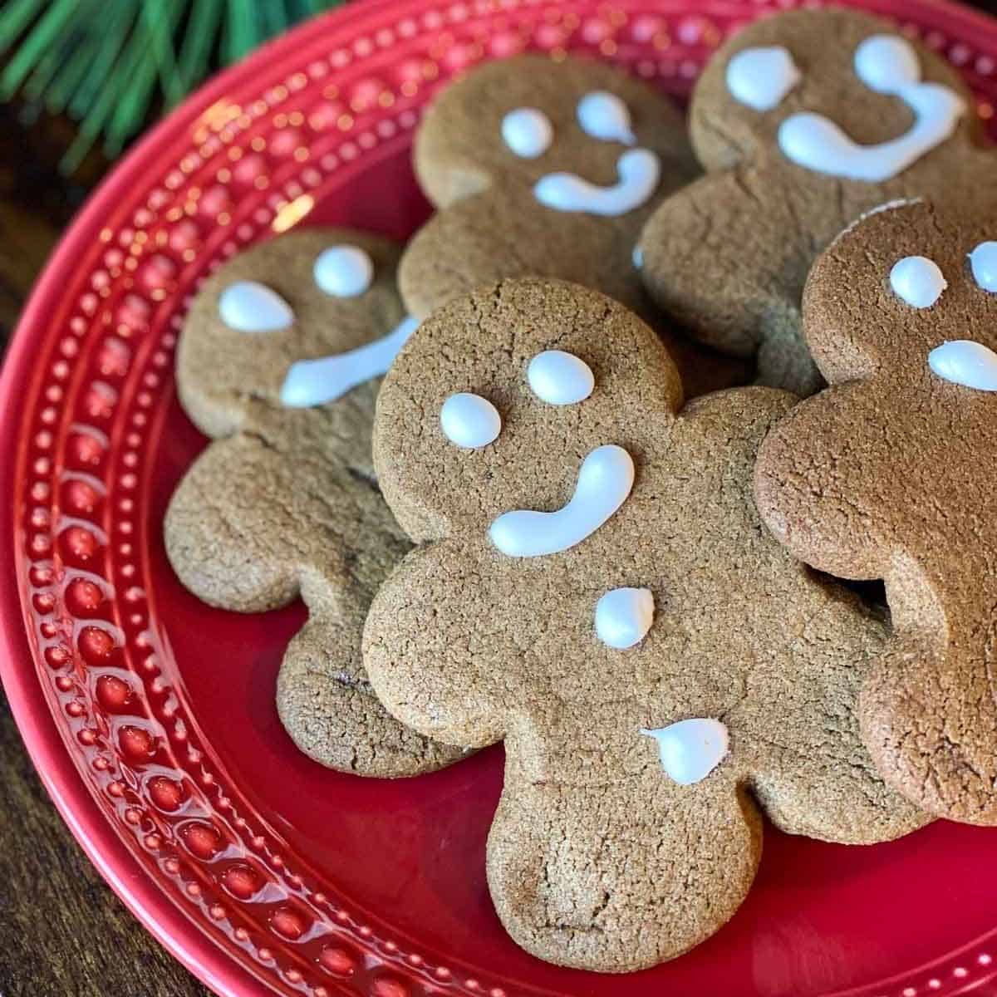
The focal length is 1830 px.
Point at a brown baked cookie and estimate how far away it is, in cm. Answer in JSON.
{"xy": [608, 623], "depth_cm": 23.0}
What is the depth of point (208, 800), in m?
0.24
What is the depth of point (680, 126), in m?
0.29
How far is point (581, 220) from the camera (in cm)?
26.9
